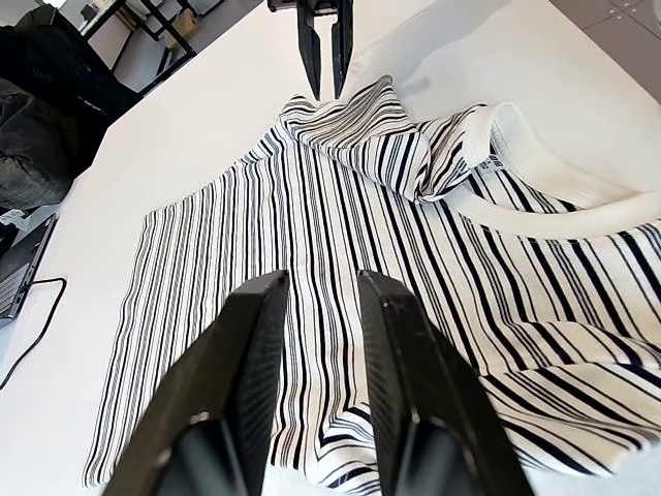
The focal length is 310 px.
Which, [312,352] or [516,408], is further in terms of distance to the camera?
[312,352]

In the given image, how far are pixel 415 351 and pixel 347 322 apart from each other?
0.550 feet

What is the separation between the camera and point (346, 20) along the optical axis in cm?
27.2

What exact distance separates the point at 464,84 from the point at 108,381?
1.537 ft

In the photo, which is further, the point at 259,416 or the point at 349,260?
the point at 349,260

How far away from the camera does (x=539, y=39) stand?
265 millimetres

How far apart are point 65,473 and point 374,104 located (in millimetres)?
491

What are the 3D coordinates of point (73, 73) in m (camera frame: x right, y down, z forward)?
(-0.773, -0.572, 0.920)

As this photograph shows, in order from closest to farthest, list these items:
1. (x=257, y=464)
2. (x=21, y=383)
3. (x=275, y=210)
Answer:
(x=257, y=464) < (x=275, y=210) < (x=21, y=383)

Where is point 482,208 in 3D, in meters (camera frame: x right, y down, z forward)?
(0.103, -0.040, 0.215)

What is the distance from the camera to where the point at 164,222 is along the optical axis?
1.445 ft

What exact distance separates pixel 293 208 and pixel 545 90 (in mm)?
228

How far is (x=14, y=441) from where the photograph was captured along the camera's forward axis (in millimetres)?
396

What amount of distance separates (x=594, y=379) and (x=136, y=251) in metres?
0.505

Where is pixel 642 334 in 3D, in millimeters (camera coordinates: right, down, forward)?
(147, 33, 147)

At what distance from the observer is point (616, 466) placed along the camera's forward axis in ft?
0.394

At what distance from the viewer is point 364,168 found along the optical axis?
0.278 meters

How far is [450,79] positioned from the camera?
0.292 metres

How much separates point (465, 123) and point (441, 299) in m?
0.125

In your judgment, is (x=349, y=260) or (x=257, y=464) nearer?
(x=257, y=464)

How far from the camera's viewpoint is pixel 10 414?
0.430m

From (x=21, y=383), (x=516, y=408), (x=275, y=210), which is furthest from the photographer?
(x=21, y=383)

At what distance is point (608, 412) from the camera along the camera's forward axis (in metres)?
0.136
